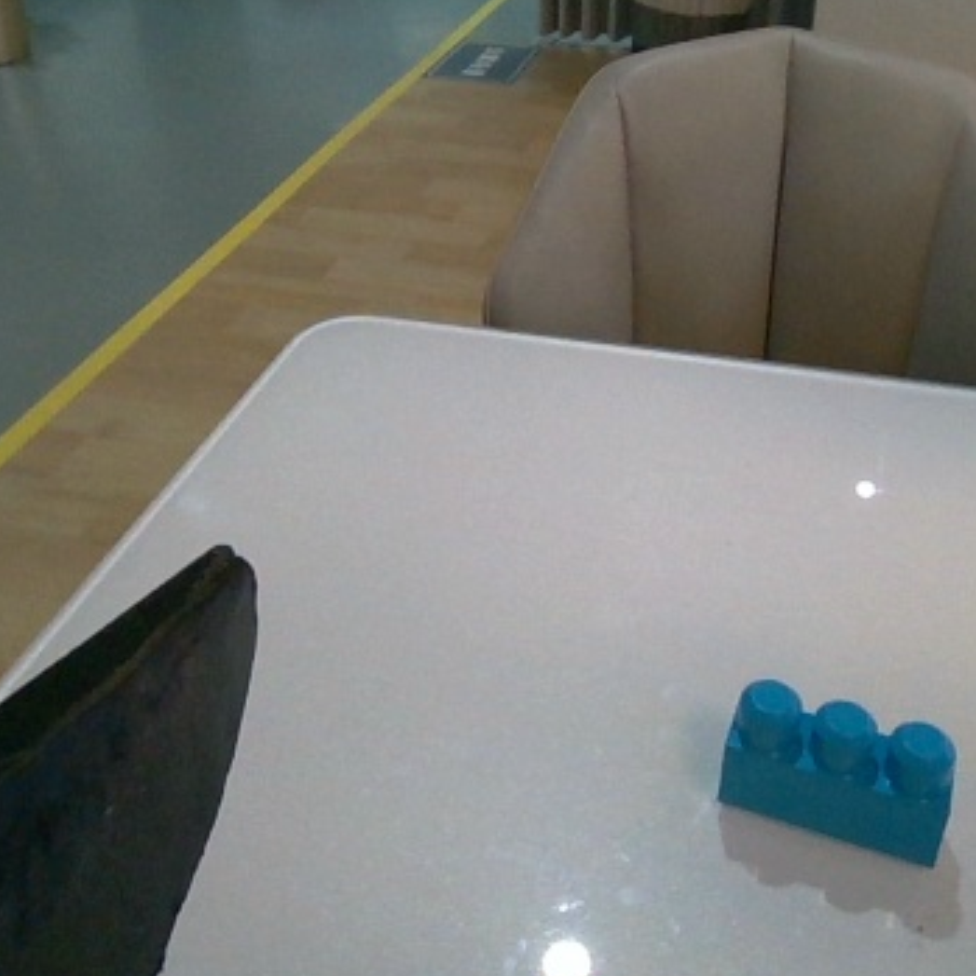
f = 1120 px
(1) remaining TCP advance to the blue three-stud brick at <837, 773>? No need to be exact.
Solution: 23 cm.
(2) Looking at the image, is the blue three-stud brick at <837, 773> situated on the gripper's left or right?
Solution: Right.
